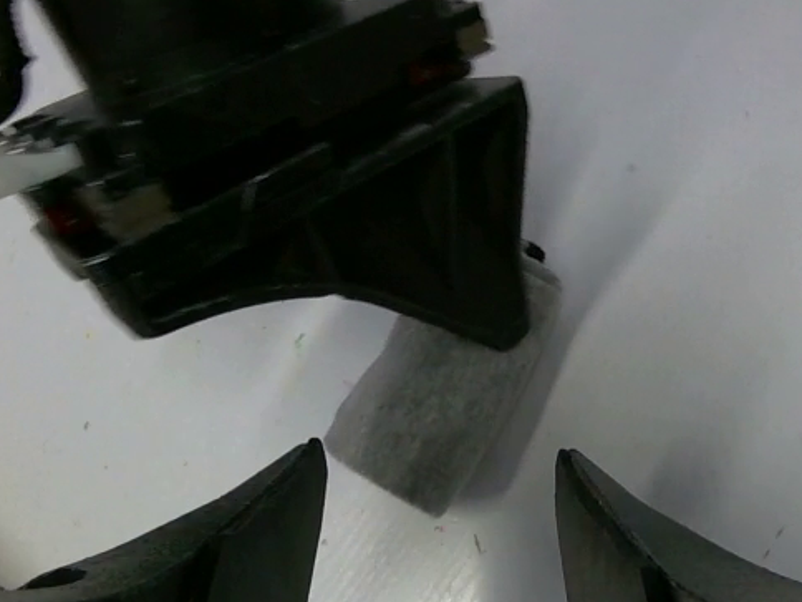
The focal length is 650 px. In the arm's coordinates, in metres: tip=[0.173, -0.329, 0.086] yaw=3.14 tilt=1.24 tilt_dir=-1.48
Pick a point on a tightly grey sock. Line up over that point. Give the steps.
Tightly grey sock: at (413, 428)
Going straight down, the gripper lands at: (503, 511)
Gap right in the picture ~ -0.018 m
Gap up in the picture ~ 0.018 m
Picture right, in the arm's axes = (cos(yaw), sin(yaw)) = (cos(3.14), sin(3.14)) = (-1.000, 0.002)
Picture up, in the arm's axes = (-sin(yaw), cos(yaw)) = (-0.002, -1.000)
Move = gap right * picture right + gap up * picture up = -0.018 * (-1.000, 0.002) + 0.018 * (-0.002, -1.000) = (0.018, -0.018) m
Target = tip + move = (0.173, -0.329) + (0.018, -0.018) = (0.191, -0.347) m
Length of the move = sqrt(0.018**2 + (-0.018)**2) = 0.025 m
Already lined up (within 0.02 m)? 0.025 >= 0.02, so no
